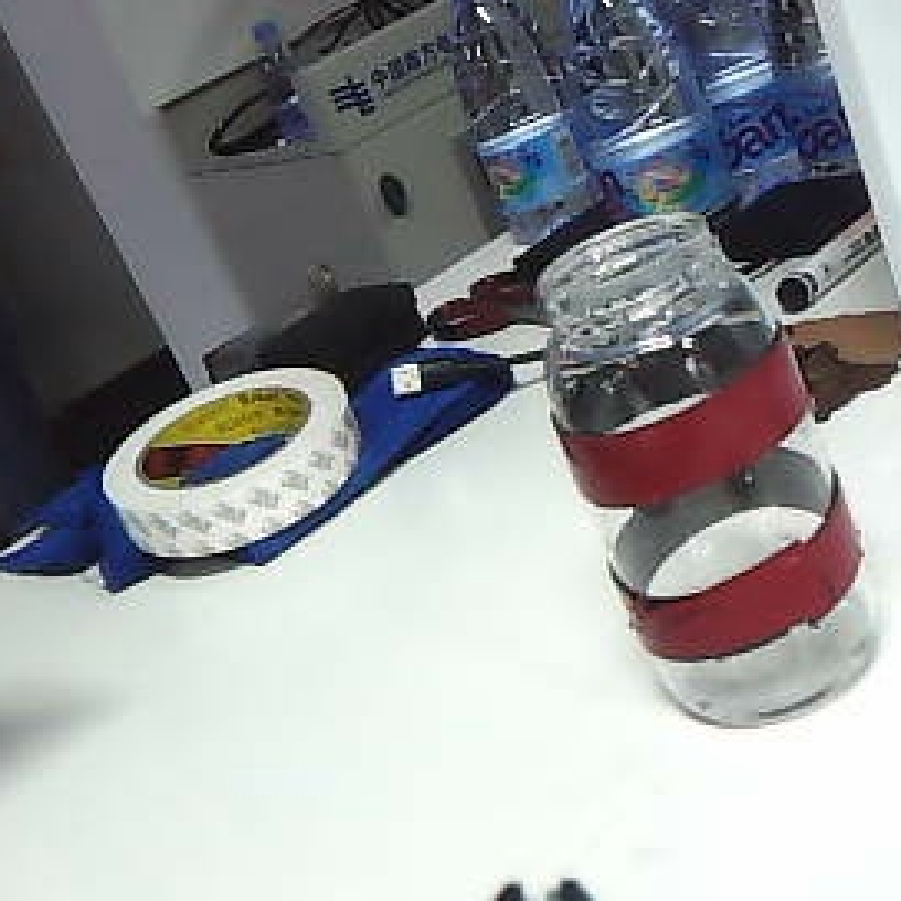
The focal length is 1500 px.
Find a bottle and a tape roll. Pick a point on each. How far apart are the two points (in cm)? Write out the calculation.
Bottle: pixel (644, 130), depth ~ 75.2 cm
Tape roll: pixel (167, 495), depth ~ 65.3 cm
Difference across the image ~ 28.3 cm
Depth difference = 75.2 - 65.3 = 9.9 cm
Distance = sqrt(difference across the image**2 + depth difference**2) = sqrt(28.3**2 + 9.9**2) = 30.0 cm
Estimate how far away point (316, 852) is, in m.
0.44
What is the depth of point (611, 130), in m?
0.76
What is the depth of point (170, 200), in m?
2.58
